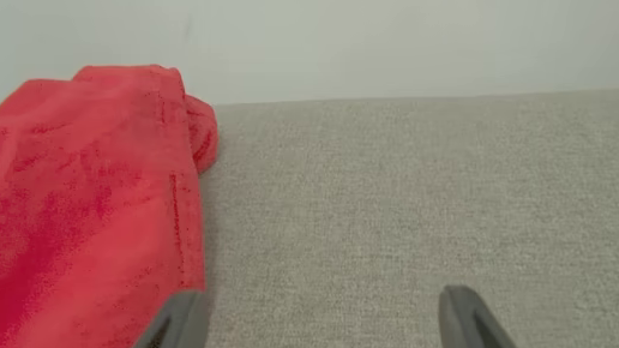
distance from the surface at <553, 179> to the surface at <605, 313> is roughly 85 millimetres
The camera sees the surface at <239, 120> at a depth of 357 millimetres.
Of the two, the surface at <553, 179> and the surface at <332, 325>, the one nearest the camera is the surface at <332, 325>.
